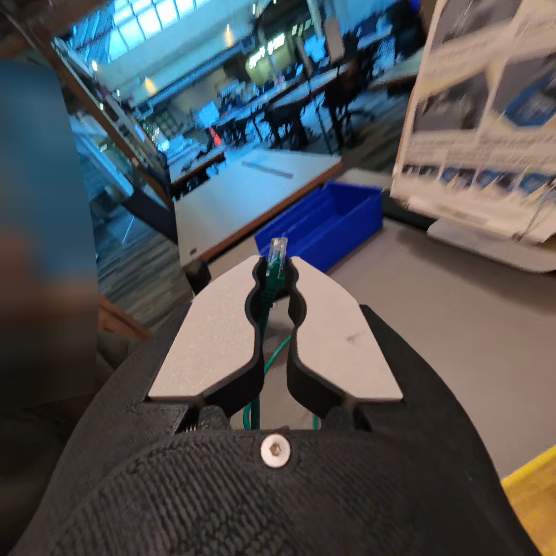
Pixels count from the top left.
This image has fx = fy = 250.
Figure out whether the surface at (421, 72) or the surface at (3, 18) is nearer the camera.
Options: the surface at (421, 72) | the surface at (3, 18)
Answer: the surface at (421, 72)
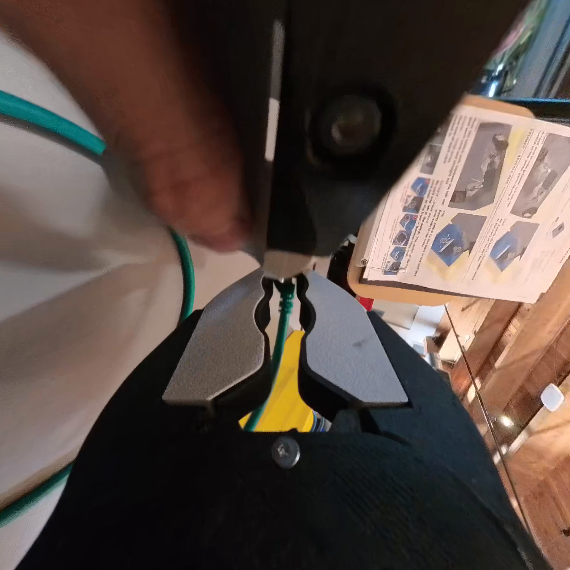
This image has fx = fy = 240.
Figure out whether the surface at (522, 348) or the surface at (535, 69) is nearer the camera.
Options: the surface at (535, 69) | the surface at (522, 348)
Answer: the surface at (522, 348)
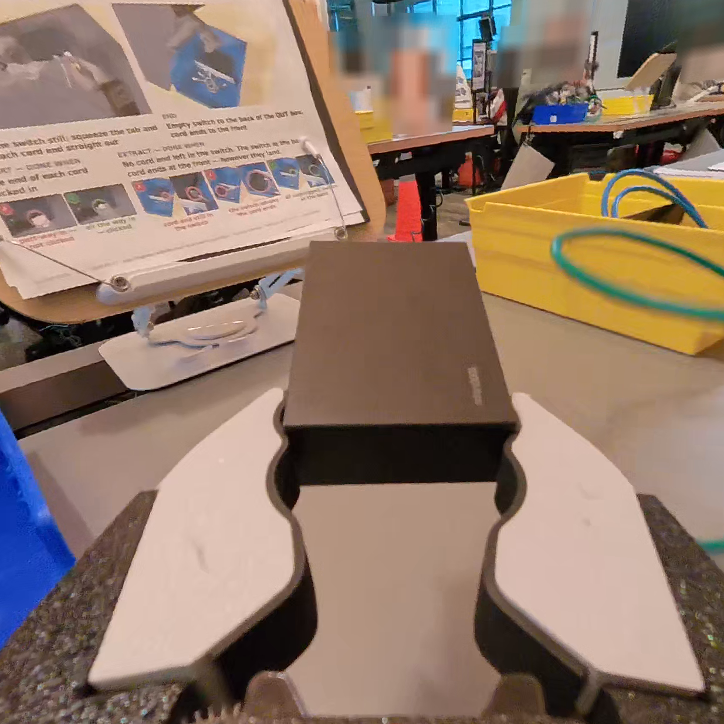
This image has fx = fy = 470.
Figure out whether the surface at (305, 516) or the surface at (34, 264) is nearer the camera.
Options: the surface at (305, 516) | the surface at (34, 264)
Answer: the surface at (305, 516)
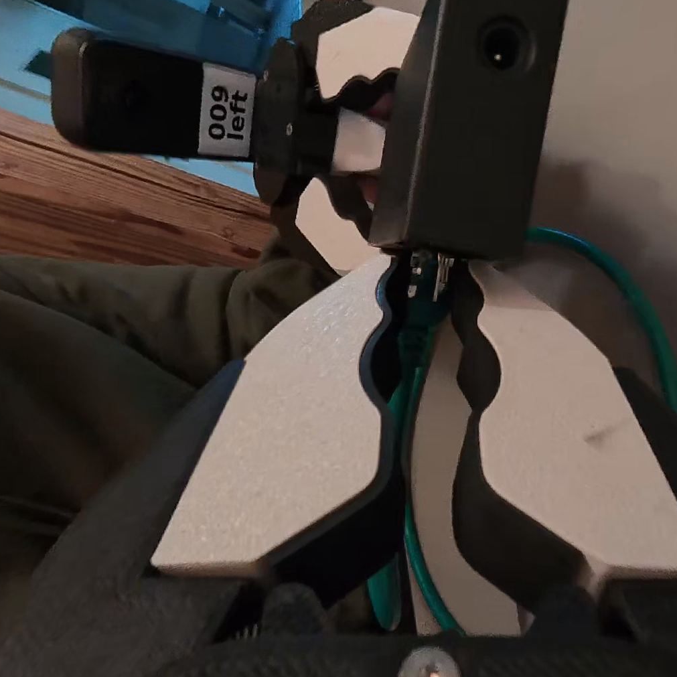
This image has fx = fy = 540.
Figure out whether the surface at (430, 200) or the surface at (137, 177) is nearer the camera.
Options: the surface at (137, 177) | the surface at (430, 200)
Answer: the surface at (430, 200)
